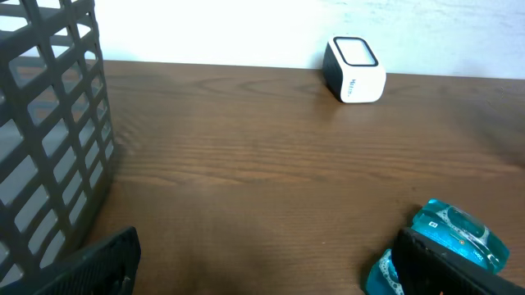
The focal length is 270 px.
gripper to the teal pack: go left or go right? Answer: right
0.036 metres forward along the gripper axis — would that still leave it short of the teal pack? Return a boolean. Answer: true
